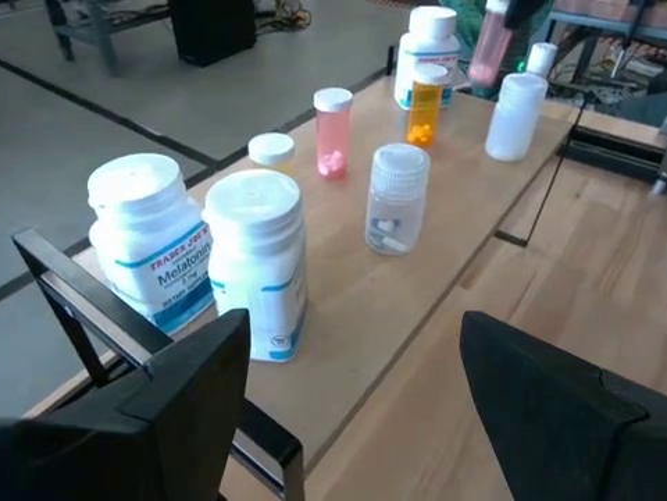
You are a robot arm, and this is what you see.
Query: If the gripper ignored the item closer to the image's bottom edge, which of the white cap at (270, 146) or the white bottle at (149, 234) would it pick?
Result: the white cap
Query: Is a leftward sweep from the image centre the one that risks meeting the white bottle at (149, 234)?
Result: yes
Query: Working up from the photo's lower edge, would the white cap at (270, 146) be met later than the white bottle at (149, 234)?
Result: yes
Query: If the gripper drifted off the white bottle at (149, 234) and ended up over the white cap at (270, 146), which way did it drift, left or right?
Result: right
